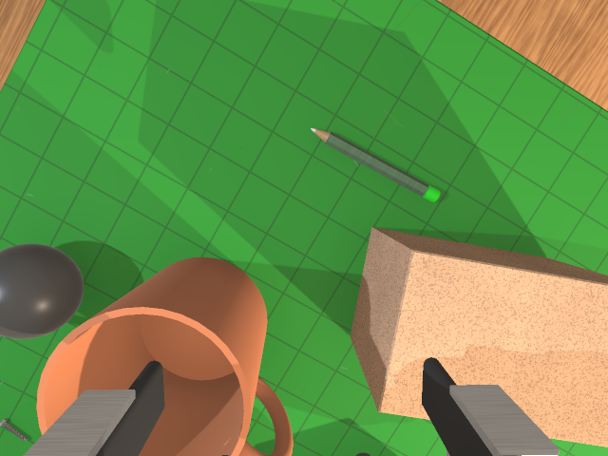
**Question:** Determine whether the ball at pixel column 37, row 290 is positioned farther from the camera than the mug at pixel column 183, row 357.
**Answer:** no

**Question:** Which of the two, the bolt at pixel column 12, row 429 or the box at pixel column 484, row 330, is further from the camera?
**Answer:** the bolt

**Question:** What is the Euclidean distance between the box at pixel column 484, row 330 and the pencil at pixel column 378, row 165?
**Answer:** 12.1 cm

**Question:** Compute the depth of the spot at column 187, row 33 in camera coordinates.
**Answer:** 25.7 cm

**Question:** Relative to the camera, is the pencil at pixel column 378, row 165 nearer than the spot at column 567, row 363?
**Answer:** no

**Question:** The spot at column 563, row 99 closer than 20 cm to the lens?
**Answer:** no

